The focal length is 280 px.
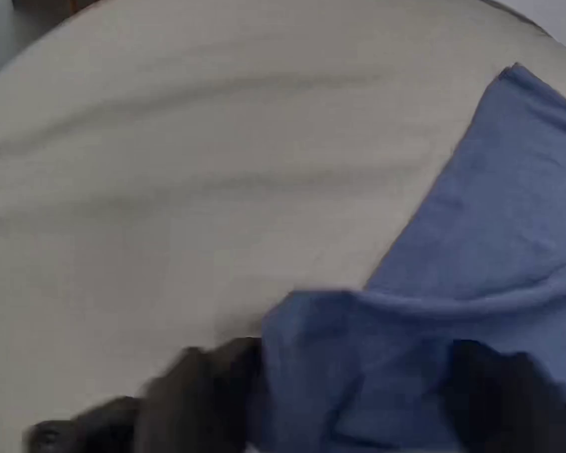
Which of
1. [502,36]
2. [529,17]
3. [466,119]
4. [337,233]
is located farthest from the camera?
[529,17]

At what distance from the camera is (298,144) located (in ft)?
0.53

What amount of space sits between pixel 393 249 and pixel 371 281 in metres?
0.02

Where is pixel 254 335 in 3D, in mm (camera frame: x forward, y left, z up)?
(115, 14, -45)

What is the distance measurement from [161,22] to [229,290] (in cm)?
38.1

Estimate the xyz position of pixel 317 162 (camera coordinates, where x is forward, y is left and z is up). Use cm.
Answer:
(15.5, -1.8, 3.5)

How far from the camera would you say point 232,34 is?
258mm

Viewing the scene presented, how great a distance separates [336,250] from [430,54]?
272 mm

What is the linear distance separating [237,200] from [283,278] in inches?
1.87

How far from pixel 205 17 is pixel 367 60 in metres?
0.23

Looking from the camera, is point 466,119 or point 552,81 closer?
point 466,119

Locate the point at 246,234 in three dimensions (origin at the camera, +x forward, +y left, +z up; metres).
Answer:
(0.133, 0.017, -0.004)

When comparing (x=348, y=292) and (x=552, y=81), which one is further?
(x=552, y=81)

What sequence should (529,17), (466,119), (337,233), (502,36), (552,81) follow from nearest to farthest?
1. (337,233)
2. (466,119)
3. (552,81)
4. (502,36)
5. (529,17)

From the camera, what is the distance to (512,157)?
17.7 cm

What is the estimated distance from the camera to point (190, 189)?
0.15m

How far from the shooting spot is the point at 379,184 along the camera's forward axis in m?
0.14

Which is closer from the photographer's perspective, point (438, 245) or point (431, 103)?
point (438, 245)

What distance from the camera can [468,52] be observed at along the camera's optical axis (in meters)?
0.27

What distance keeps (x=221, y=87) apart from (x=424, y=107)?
156 millimetres

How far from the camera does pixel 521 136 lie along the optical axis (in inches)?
7.55

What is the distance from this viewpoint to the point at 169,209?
0.466ft

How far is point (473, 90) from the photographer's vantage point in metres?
0.21
